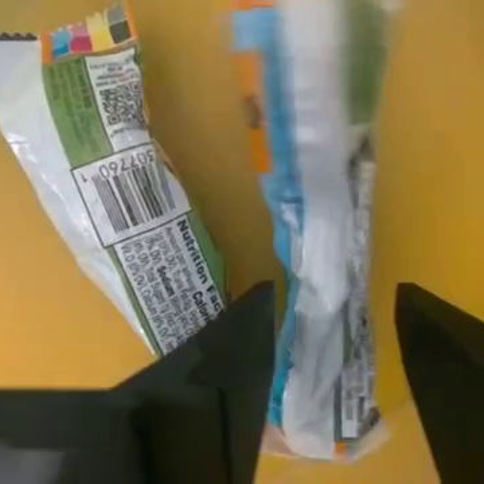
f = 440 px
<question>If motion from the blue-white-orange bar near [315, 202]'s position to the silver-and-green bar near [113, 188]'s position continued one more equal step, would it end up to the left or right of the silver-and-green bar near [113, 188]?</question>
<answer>left</answer>
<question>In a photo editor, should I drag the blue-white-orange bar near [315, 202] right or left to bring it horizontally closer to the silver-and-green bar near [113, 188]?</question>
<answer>left</answer>
